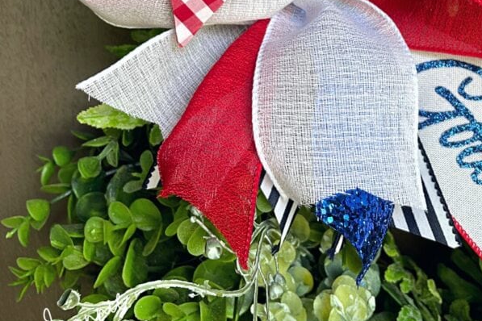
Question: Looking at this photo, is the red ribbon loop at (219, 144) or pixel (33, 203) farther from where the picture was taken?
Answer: Comparing pixel (33, 203) and the red ribbon loop at (219, 144), the more distant object is pixel (33, 203).

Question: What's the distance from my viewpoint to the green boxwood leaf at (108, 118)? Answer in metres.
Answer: The camera sees the green boxwood leaf at (108, 118) at a depth of 0.738 m.

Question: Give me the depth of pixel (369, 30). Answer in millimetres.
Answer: Seen from the camera, pixel (369, 30) lies at a depth of 677 mm.

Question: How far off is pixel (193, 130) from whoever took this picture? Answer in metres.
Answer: The camera sees pixel (193, 130) at a depth of 0.655 m.

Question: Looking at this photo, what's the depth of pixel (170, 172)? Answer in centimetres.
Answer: The estimated depth of pixel (170, 172) from the camera is 65.6 cm.

